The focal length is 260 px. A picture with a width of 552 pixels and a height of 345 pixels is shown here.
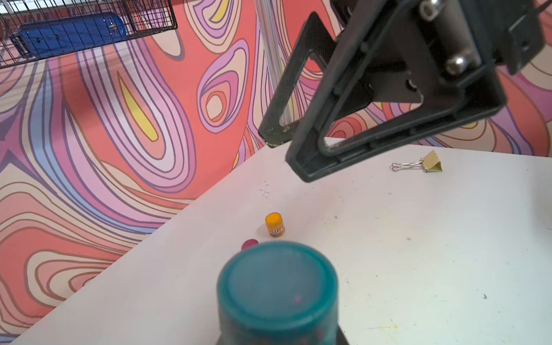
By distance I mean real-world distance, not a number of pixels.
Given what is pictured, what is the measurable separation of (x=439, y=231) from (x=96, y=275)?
0.68 m

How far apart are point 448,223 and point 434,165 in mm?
163

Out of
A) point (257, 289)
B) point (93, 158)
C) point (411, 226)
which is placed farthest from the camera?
point (93, 158)

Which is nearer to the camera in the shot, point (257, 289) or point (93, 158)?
point (257, 289)

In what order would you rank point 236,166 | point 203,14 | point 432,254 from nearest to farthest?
point 432,254
point 203,14
point 236,166

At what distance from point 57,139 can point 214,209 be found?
327 mm

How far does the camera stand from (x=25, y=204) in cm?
45.6

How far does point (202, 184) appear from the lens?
72.6 cm

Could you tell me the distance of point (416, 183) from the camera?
542 mm

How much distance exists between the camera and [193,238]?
1.846 feet

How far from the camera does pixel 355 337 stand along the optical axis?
321mm

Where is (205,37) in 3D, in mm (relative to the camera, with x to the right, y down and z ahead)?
(-185, -326, 697)

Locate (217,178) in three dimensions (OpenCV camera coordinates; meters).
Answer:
(-0.173, 0.020, 0.766)

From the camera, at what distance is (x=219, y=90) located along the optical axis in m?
0.75

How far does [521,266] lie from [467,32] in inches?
16.29

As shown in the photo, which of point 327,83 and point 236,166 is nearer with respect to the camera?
point 327,83

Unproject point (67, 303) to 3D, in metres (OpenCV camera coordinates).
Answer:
(-0.403, 0.238, 0.486)

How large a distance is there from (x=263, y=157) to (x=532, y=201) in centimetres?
61.4

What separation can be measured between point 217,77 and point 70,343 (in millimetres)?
630

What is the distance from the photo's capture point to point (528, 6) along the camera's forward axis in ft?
0.31

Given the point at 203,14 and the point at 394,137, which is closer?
the point at 394,137

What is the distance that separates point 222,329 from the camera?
0.07 meters

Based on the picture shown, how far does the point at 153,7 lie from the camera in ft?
1.86
